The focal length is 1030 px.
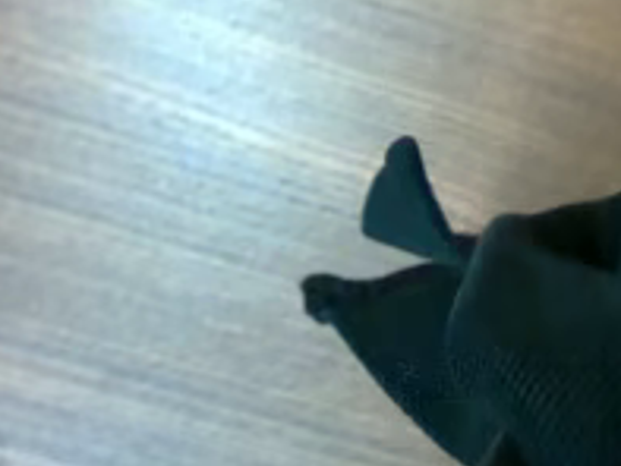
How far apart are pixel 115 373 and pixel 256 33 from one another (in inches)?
4.24

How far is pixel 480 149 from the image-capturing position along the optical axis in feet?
0.989

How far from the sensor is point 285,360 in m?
0.316

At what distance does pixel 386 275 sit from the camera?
307 millimetres

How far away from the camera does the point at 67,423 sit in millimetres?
332

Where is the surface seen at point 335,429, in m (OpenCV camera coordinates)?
(0.009, 0.056, 0.312)

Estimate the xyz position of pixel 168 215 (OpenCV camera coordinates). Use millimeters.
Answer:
(-40, -6, 325)

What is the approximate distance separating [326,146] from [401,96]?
27 mm

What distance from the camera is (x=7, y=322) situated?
1.107ft

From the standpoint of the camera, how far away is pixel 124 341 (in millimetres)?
328

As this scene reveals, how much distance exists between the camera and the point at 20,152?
338mm

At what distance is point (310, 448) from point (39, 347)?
85 millimetres

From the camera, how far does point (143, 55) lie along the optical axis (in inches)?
12.92

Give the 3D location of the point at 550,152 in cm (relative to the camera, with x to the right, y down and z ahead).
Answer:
(7.0, -2.3, 29.6)

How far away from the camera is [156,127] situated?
32.7 cm
